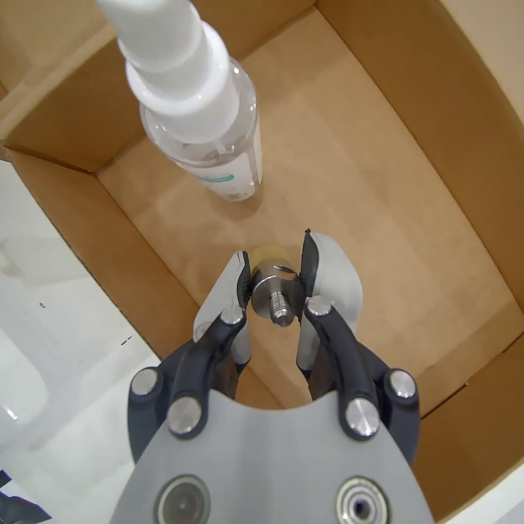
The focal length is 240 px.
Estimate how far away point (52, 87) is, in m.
0.10
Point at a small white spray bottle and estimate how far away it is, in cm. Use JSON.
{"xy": [198, 100], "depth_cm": 5.9}
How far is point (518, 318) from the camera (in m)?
0.19
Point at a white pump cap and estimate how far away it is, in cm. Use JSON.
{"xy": [178, 66], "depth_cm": 4.9}
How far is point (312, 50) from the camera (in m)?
0.16
